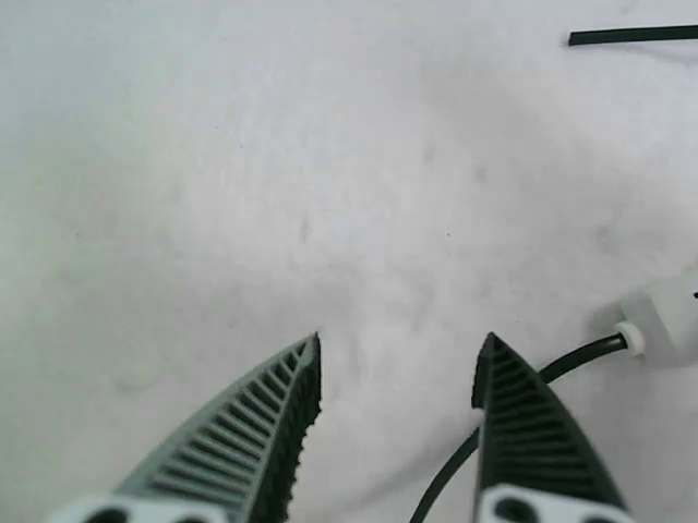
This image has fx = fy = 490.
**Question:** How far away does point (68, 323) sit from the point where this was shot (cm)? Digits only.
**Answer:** 17.8

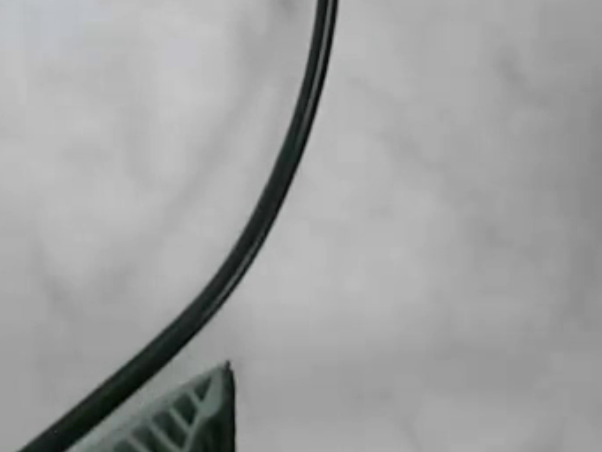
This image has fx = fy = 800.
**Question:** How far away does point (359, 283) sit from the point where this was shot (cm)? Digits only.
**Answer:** 15.1

